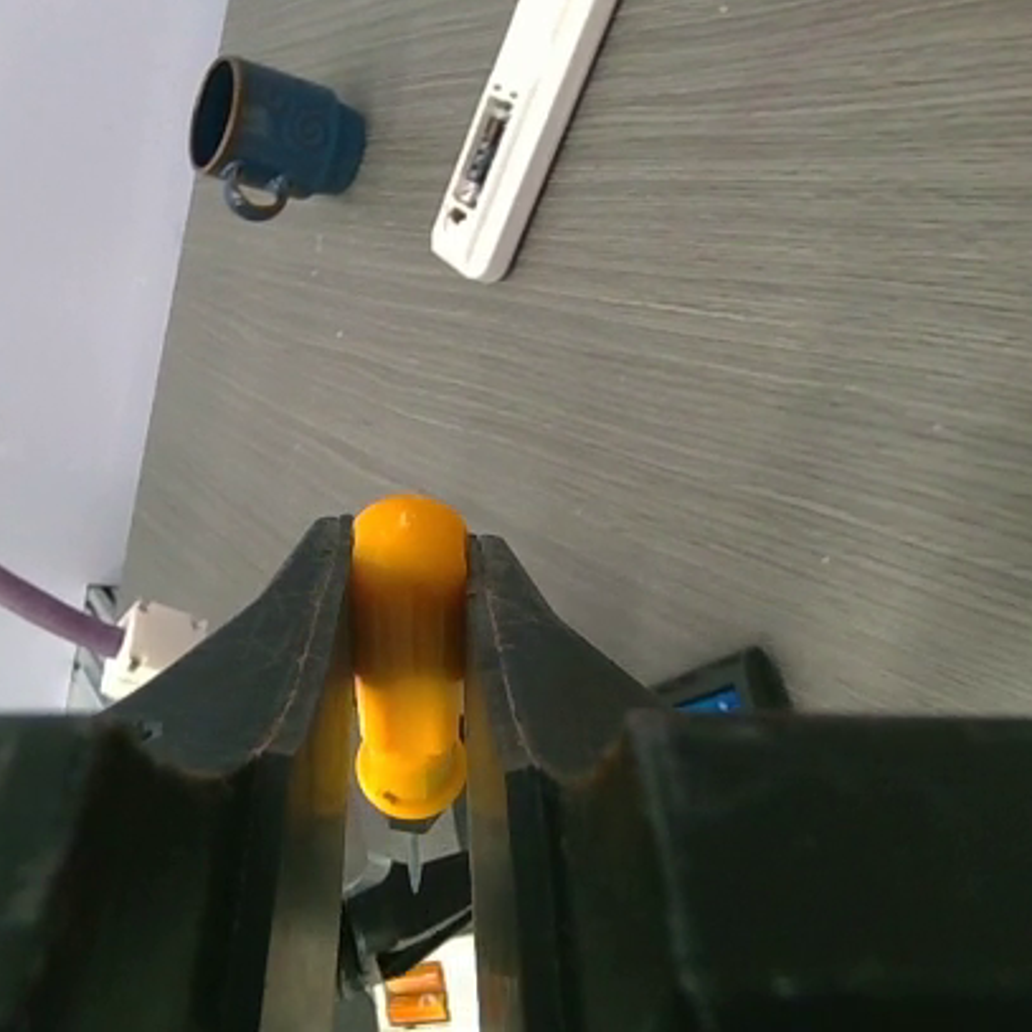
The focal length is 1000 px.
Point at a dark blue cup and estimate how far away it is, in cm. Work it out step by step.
Pixel: (277, 133)
Endpoints: (194, 121), (352, 176)
Span in the image = sqrt((352 - 194)**2 + (176 - 121)**2) = 167 px
Physical span ~ 9.2 cm
Depth = focal length * physical span / span in the image = 1000 * 9.2 / 167 = 55.1 cm
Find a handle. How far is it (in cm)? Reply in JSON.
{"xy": [249, 209], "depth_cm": 51.7}
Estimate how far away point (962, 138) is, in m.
0.266
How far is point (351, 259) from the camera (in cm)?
54.3
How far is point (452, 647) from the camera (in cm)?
13.9
